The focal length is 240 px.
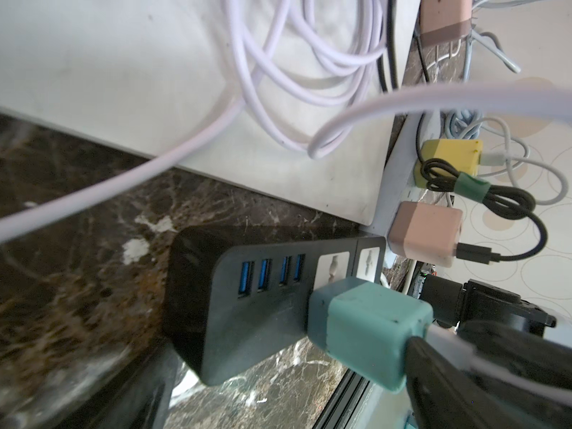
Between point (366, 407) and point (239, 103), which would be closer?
point (239, 103)

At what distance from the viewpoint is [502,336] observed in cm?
8.8

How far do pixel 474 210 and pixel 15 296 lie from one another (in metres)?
0.754

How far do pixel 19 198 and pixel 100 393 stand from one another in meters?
0.054

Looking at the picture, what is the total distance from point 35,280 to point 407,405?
593 mm

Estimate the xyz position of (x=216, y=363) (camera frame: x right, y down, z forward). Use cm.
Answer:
(-2.4, 4.9, 8.4)

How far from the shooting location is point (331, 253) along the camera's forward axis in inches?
5.10

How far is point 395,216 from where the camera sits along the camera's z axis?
0.686ft

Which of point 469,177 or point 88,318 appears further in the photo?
point 469,177

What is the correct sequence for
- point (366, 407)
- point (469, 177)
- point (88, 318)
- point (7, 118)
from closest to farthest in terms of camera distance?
point (7, 118), point (88, 318), point (469, 177), point (366, 407)

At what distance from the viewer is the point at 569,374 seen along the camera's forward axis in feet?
0.243

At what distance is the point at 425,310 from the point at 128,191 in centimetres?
12.8

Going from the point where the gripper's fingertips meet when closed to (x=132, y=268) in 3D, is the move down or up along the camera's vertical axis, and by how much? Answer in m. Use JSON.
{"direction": "up", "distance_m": 0.032}

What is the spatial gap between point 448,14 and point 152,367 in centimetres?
34.3

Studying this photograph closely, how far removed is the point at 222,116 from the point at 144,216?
43 millimetres

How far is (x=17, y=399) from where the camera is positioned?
0.229 feet

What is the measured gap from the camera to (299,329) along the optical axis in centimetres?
11.8

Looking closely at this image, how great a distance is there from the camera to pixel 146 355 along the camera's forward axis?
8.2 cm

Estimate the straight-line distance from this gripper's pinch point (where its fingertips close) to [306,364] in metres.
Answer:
0.116

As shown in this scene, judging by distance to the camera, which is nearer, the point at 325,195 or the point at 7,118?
the point at 7,118

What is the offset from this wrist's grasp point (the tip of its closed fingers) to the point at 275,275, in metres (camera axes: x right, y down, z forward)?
(-0.005, -0.027, 0.003)

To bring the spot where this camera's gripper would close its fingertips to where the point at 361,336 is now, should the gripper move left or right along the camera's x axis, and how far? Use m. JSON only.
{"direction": "right", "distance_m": 0.031}

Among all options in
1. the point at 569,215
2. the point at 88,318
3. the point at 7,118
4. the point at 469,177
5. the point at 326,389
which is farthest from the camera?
the point at 569,215

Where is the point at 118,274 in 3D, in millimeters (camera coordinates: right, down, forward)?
(-58, 19, 84)

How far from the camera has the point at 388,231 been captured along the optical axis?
8.05 inches

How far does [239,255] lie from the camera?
0.277 feet

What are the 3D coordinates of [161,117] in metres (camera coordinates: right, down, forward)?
(-0.038, -0.027, 0.073)
